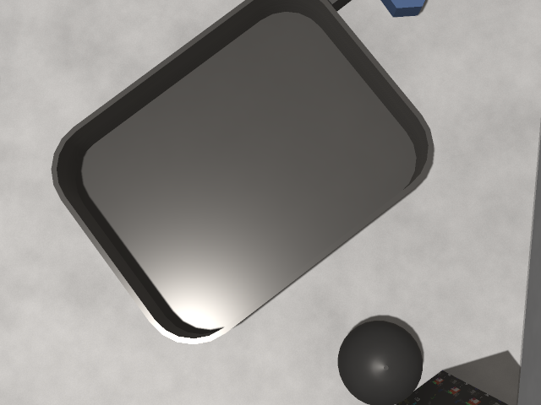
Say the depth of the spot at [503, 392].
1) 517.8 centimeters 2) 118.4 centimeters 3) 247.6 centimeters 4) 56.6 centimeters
4
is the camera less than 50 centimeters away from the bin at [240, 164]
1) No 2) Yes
1
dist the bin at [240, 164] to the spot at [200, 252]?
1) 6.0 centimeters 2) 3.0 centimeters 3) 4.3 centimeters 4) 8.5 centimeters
4
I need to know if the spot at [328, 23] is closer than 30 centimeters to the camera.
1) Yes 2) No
2
